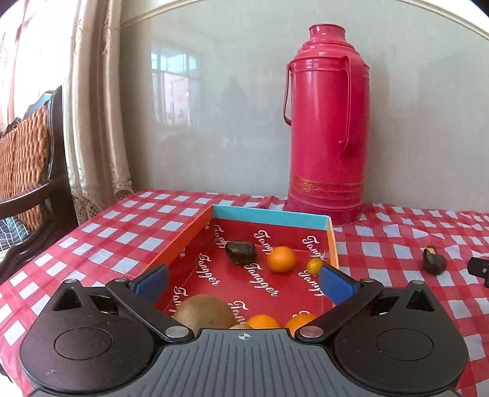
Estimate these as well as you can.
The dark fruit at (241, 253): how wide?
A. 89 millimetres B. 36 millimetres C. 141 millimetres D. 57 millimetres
B.
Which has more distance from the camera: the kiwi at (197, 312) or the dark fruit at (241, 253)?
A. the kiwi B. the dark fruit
B.
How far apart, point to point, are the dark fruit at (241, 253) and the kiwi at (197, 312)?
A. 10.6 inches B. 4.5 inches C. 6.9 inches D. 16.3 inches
B.
